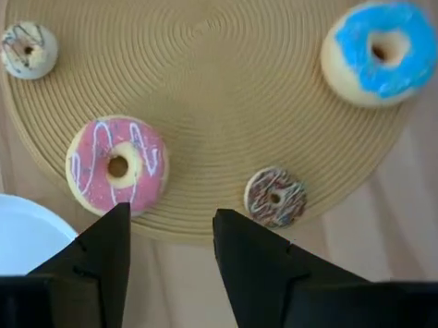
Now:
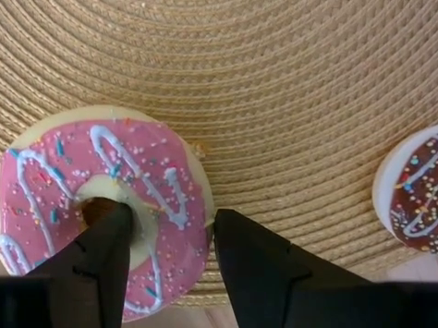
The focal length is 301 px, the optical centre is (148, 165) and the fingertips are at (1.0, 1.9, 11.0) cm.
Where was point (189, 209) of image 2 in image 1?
[157, 168]
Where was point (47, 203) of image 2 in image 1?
[100, 146]
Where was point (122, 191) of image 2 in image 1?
[133, 151]
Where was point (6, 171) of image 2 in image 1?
[90, 127]
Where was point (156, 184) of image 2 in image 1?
[147, 153]
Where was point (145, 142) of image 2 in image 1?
[149, 136]
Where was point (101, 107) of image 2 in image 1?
[136, 118]
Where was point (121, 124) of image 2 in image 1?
[143, 125]
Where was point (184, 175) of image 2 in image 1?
[159, 154]
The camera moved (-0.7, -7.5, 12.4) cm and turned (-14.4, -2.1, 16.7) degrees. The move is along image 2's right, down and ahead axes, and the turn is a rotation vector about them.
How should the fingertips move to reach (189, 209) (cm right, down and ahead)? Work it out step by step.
Same point in image 1: (157, 168)
Lens distortion: small
Without the rotation = (157, 168) rotated by (14.4, 2.1, -16.7) degrees = (158, 87)
Parallax in y = 87 - 209 = -122 px
Pixels from centre = 87 - 165 = -78 px
Depth = (focal length · move down - pixels from centre · move ahead) / parallax = (301 · (-7.5) - (-78) · 12.4) / (-122) = (-2257.5 - (-967.2)) / (-122) = -1290.3 / (-122) = 10.6 cm
Right of the camera = (x - centre x) · depth / focal length = (189 - 148) · 10.6 / 301 = 1.4 cm
Down from the camera = (y - centre y) · depth / focal length = (209 - 165) · 10.6 / 301 = 1.5 cm
From the fingertips = (right, down, depth) - fingertips = (1.4, 1.5, 10.6) - (1.0, 1.9, 11.0) = (0.4, -0.4, -0.4) cm
If I closed now, would that point be between the fingertips? yes
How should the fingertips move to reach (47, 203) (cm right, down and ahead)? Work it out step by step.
Same point in image 1: (100, 146)
Lens distortion: small
Without the rotation = (100, 146) rotated by (14.4, 2.1, -16.7) degrees = (95, 83)
Parallax in y = 83 - 203 = -120 px
Pixels from centre = 83 - 165 = -82 px
Depth = (focal length · move down - pixels from centre · move ahead) / parallax = (301 · (-7.5) - (-82) · 12.4) / (-120) = (-2257.5 - (-1016.8)) / (-120) = -1240.7 / (-120) = 10.3 cm
Right of the camera = (x - centre x) · depth / focal length = (47 - 148) · 10.3 / 301 = -3.5 cm
Down from the camera = (y - centre y) · depth / focal length = (203 - 165) · 10.3 / 301 = 1.3 cm
From the fingertips = (right, down, depth) - fingertips = (-3.5, 1.3, 10.3) - (1.0, 1.9, 11.0) = (-4.5, -0.6, -0.7) cm
If I closed now, would that point be between the fingertips? maybe
